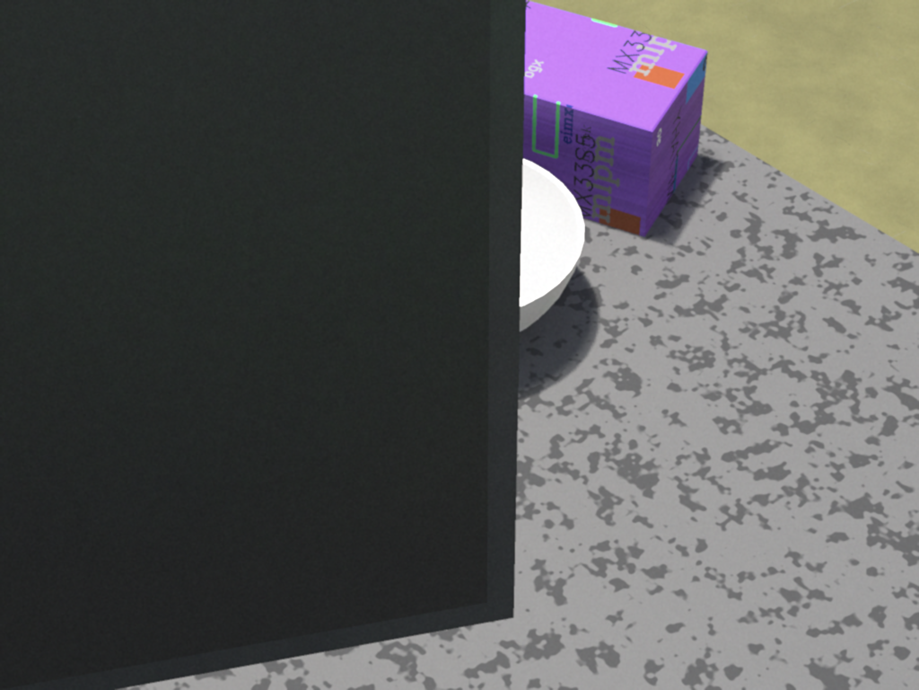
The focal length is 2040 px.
What's the distance between the surface at (571, 153) and the surface at (708, 123)?
(1) 464cm
(2) 119cm
(3) 235cm
(4) 915cm
Answer:
2
Depth estimate for the surface at (20, 277), please.
(1) 25cm
(2) 51cm
Answer:
2
Is the surface at (545, 60) farther from the camera than the surface at (708, 123)?
(1) No
(2) Yes
Answer:
1
Is the surface at (516, 373) nearer than 40cm to the camera or not?
(1) No
(2) Yes
Answer:
1
Given 210cm, is the surface at (571, 153) nearer the camera than that?
(1) Yes
(2) No
Answer:
1
Of the surface at (488, 378) and the surface at (670, 67), which lies nearer to the camera?
(1) the surface at (488, 378)
(2) the surface at (670, 67)
Answer:
1
